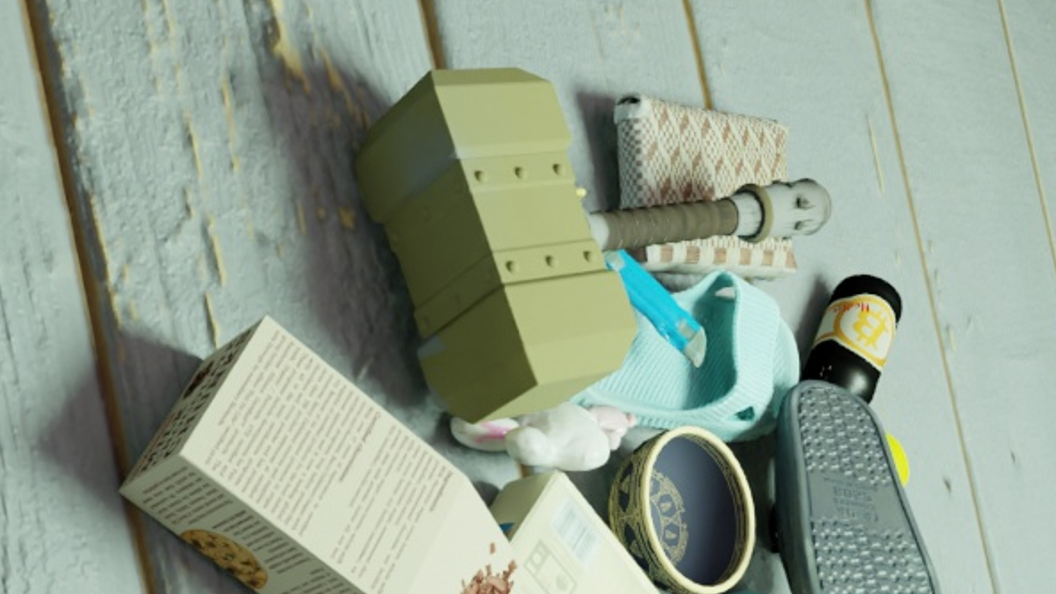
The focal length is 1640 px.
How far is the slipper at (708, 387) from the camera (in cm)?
115.0
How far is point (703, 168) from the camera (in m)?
1.182
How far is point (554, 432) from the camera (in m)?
1.006
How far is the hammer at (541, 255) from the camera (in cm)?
104.1
